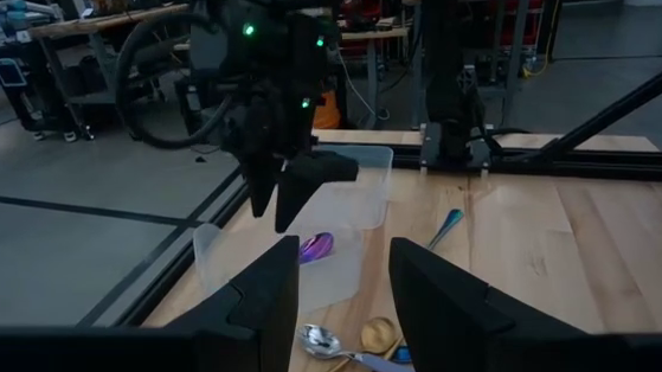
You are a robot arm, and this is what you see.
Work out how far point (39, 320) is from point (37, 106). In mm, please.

2816 mm

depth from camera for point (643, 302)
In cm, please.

44.1 cm

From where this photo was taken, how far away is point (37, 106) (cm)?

355.1 cm

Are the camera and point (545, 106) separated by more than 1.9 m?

Yes

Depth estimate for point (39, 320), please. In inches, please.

63.9 in

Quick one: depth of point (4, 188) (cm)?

280.8 cm

